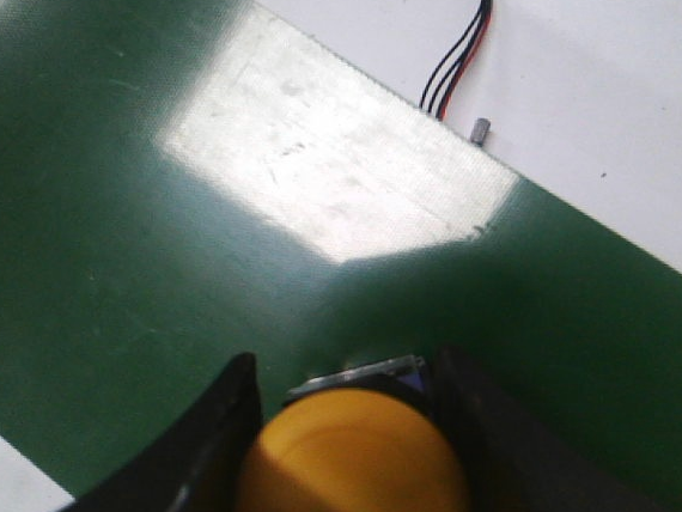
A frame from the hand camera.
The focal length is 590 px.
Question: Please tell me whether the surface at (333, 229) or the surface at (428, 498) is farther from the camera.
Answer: The surface at (333, 229).

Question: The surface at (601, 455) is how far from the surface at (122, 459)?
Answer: My estimate is 13.3 cm.

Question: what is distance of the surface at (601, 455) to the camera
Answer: I'd estimate 16.0 cm.

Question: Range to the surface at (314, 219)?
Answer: About 17.1 cm.

